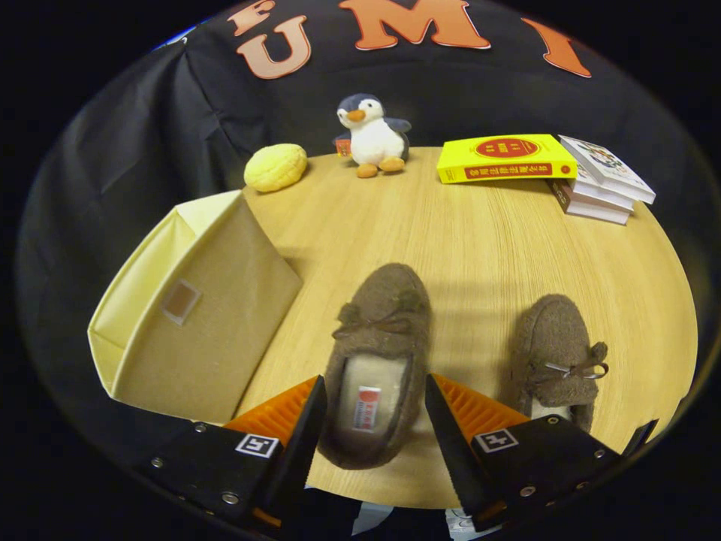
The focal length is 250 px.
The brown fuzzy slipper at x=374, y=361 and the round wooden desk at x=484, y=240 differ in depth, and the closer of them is the brown fuzzy slipper.
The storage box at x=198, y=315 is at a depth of 182 millimetres.
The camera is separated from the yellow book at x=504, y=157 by 337 millimetres.
